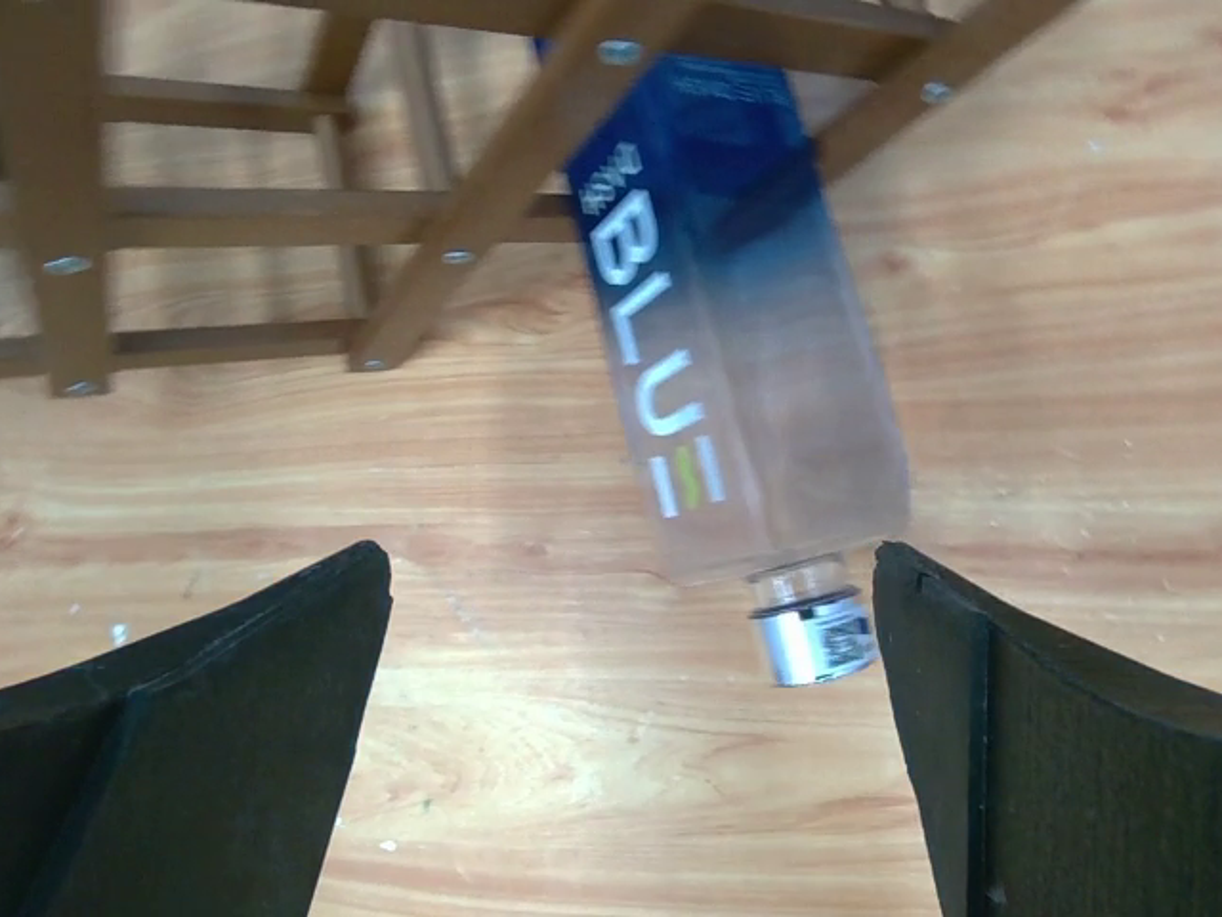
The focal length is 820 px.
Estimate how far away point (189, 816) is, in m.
0.086
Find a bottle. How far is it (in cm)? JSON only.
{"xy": [757, 411], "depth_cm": 22.1}
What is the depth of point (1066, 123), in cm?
30.7
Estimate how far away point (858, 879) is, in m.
0.303
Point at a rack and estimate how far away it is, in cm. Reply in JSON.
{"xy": [48, 214], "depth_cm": 18.9}
